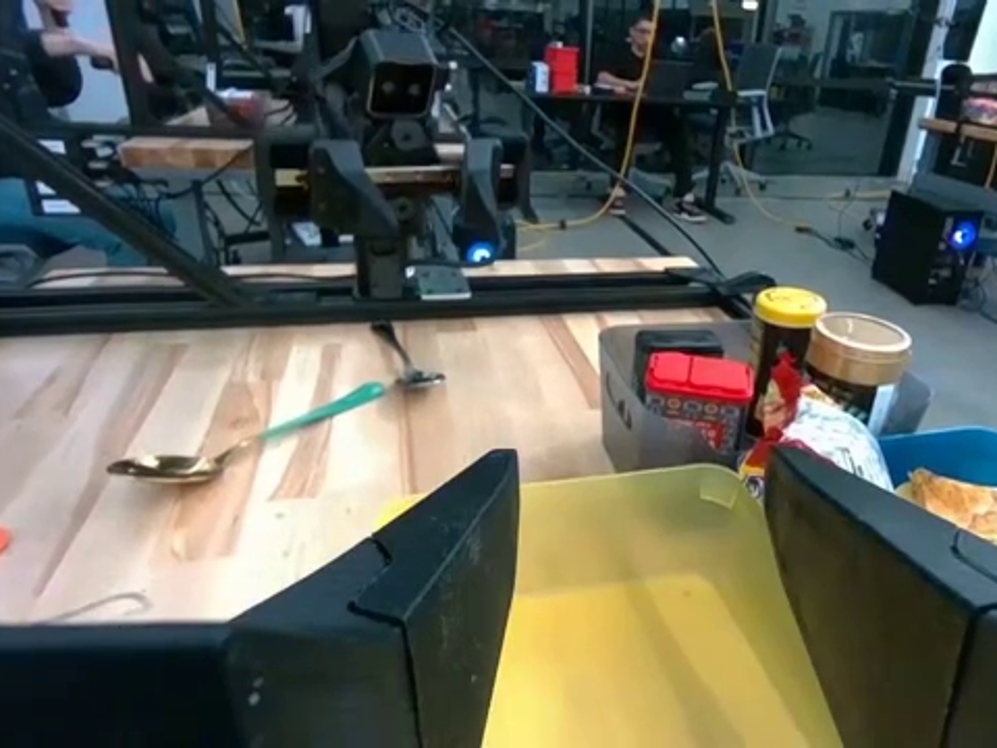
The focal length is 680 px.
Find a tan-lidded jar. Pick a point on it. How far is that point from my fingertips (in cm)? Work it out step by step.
Where the fingertips would meet: at (658, 490), depth: about 10.9 cm
Tan-lidded jar: at (856, 362), depth: about 41.0 cm
Ahead = object depth - fingertip depth = 41.0 - 10.9 = 30.1 cm
Right of the fingertips: about 14.9 cm
Down from the fingertips: about -2.6 cm
Total distance = sqrt(ahead^2 + right^2 + down^2) = sqrt(30.1^2 + 14.9^2 + (-2.6)^2) = 33.7 cm
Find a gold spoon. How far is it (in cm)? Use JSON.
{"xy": [160, 468], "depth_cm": 41.9}
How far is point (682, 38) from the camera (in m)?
4.401
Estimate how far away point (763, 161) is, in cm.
510.1
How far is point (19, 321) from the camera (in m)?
0.598
